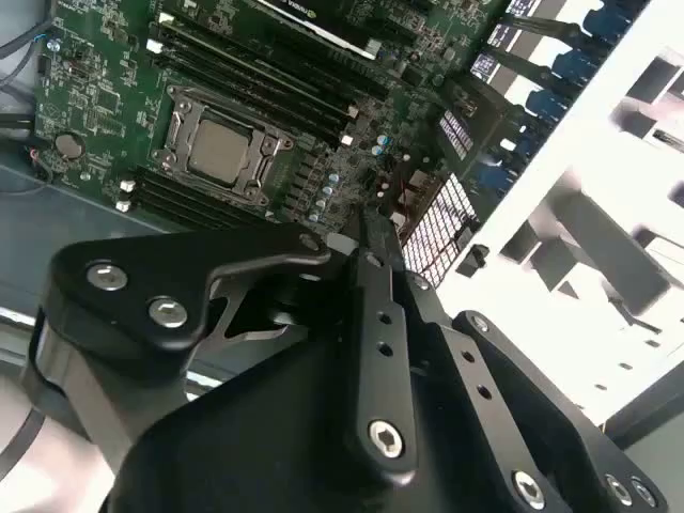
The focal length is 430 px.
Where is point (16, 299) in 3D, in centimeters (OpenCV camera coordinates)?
(-19.9, 2.9, 25.7)

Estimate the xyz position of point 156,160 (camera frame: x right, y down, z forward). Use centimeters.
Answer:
(-15.3, -7.7, 35.0)

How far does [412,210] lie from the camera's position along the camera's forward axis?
0.344 m

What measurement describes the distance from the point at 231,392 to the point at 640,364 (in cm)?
55.8

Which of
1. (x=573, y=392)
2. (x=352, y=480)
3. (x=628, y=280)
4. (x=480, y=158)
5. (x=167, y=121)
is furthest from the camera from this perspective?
(x=573, y=392)

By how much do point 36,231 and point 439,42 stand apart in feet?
1.070

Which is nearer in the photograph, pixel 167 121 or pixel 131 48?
pixel 131 48

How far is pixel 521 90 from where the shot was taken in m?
0.321

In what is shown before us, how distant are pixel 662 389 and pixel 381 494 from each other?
6.828 feet

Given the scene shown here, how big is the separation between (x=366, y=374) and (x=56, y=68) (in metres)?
0.361

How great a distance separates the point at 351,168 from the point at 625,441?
6.852 feet

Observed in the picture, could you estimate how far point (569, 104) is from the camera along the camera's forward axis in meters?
0.174

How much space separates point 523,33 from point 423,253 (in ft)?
0.473

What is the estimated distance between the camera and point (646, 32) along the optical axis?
6.17 inches

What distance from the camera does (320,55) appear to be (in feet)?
0.990

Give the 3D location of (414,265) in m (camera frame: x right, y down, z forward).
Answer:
(0.051, 0.009, 0.294)

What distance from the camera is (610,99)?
170 millimetres

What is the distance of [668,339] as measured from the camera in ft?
1.506

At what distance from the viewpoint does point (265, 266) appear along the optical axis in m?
0.101

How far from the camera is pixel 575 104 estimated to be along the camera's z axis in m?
0.171

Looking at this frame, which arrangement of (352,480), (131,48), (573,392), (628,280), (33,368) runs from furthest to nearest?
(573,392) → (131,48) → (628,280) → (33,368) → (352,480)

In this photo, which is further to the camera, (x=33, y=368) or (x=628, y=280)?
(x=628, y=280)

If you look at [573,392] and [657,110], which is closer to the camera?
[657,110]
